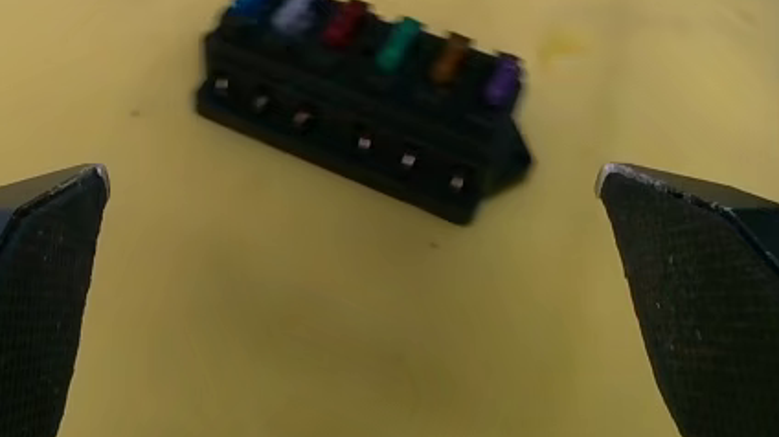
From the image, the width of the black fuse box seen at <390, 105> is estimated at 4.9 centimetres.
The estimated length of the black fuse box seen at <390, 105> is 10.7 centimetres.
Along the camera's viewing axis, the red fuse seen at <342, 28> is 22.0 centimetres out.
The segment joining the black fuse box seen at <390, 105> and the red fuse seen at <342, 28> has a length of 2.8 centimetres.
